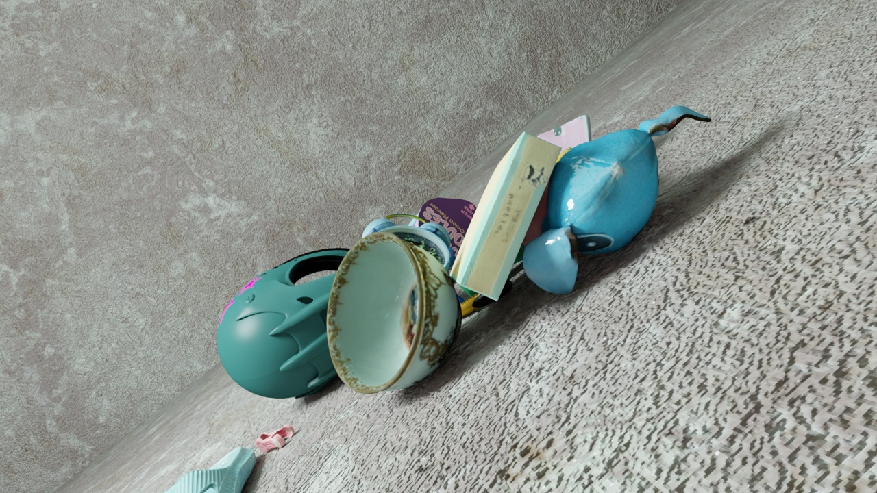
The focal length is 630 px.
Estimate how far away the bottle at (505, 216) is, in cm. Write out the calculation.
Opposite edges: (537, 137), (471, 292)
Real size: about 19.9 cm
Apparent size = sqrt((537 - 471)^2 + (292 - 137)^2) = 168 px
Distance from the camera = focal length * real size / apparent size = 630 * 19.9 / 168 = 74.6 cm
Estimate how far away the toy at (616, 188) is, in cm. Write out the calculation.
Opposite edges: (672, 106), (556, 294)
Real size: about 21.3 cm
Apparent size = sqrt((672 - 556)^2 + (294 - 106)^2) = 221 px
Distance from the camera = focal length * real size / apparent size = 630 * 21.3 / 221 = 60.7 cm
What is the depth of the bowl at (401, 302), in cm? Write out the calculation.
Opposite edges: (387, 232), (387, 391)
Real size: about 16.2 cm
Apparent size = 391 - 232 = 159 px
Distance from the camera = focal length * real size / apparent size = 630 * 16.2 / 159 = 64.2 cm
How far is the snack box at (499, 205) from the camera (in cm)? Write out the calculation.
Opposite edges: (536, 137), (471, 291)
Real size: about 16.6 cm
Apparent size = sqrt((536 - 471)^2 + (291 - 137)^2) = 167 px
Distance from the camera = focal length * real size / apparent size = 630 * 16.6 / 167 = 62.6 cm
